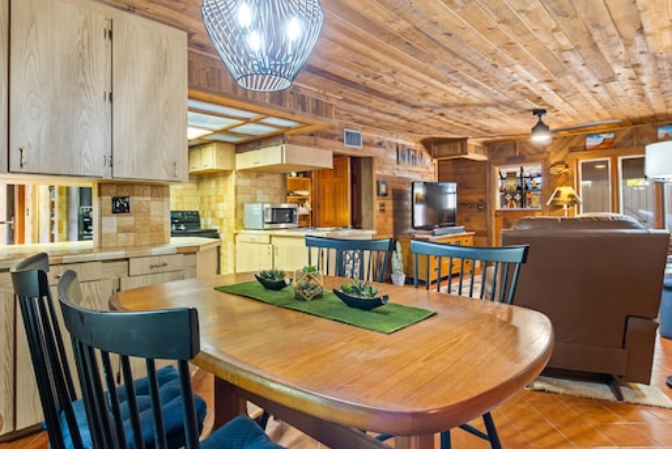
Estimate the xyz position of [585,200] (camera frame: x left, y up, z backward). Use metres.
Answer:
(-4.14, 0.40, -6.73)

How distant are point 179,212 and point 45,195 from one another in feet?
7.11

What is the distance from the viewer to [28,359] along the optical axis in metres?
2.00

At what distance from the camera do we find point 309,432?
1240mm

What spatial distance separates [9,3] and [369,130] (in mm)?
4506

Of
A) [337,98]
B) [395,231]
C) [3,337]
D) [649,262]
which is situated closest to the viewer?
[3,337]

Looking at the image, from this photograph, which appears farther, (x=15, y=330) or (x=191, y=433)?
(x=15, y=330)

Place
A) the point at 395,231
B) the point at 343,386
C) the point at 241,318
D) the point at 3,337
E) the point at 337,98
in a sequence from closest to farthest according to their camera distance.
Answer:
1. the point at 343,386
2. the point at 241,318
3. the point at 3,337
4. the point at 337,98
5. the point at 395,231

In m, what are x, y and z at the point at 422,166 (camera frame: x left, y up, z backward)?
(-1.55, 1.04, -7.15)

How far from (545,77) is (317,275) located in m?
3.53

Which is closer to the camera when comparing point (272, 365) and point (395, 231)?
point (272, 365)

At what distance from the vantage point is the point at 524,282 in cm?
260

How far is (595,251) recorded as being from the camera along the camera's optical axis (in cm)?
242

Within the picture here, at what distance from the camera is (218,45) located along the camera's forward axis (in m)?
1.49

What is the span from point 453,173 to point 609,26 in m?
5.00

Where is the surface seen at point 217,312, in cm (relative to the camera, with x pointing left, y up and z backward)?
(41, -30, -135)

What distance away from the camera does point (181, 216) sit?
513 centimetres

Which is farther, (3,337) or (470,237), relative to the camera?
(470,237)

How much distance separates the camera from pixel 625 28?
9.44ft

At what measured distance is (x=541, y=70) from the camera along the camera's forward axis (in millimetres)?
3669

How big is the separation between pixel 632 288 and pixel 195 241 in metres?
2.92

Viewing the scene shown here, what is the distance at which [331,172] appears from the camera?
640cm

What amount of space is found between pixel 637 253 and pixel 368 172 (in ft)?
13.2
